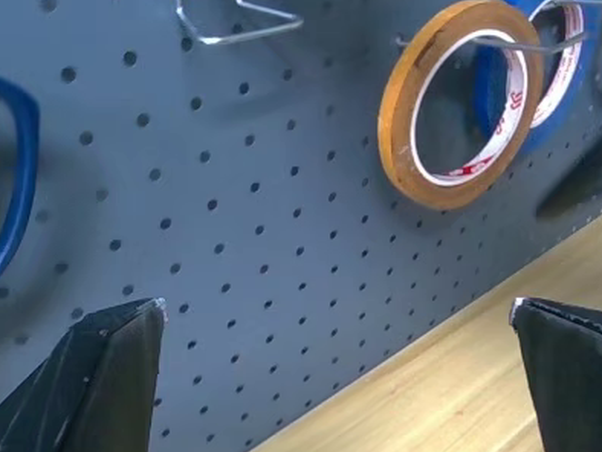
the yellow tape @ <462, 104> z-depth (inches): 14.4
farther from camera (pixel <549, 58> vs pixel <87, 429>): pixel <549, 58>
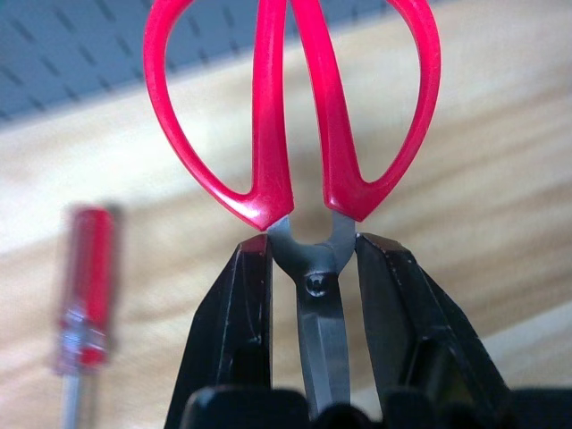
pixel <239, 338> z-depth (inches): 2.6
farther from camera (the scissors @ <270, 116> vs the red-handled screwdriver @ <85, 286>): red-handled screwdriver
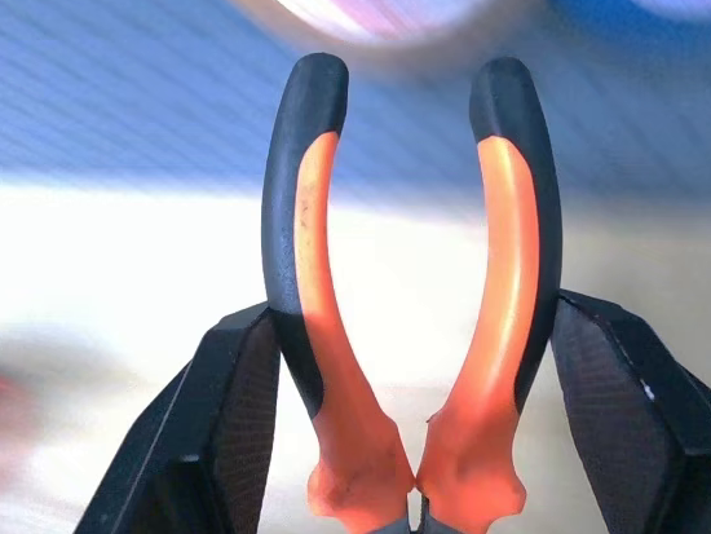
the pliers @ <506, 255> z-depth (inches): 3.5
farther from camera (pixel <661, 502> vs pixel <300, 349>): pixel <300, 349>
